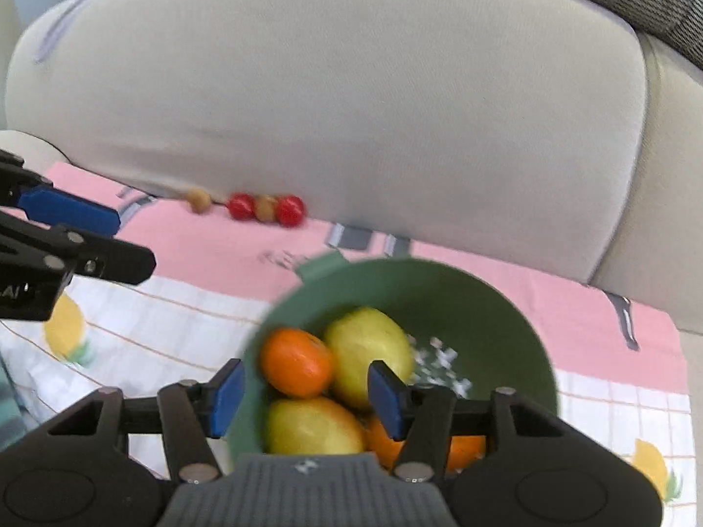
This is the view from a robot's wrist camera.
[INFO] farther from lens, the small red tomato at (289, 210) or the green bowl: the small red tomato
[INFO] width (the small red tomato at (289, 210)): 2.9 cm
